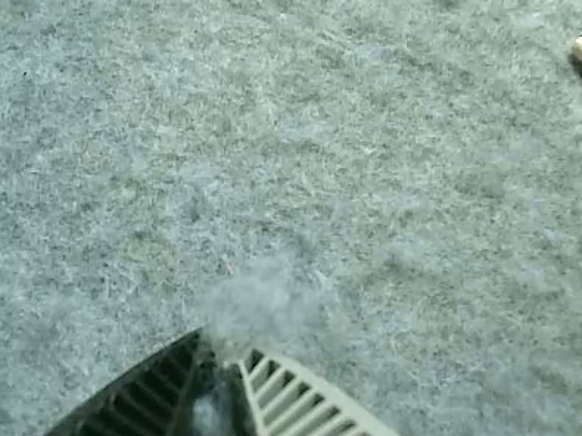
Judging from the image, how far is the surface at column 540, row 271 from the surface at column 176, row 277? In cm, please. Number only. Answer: 9.2
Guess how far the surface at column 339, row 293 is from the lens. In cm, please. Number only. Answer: 16.6
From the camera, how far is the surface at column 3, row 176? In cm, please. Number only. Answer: 17.4
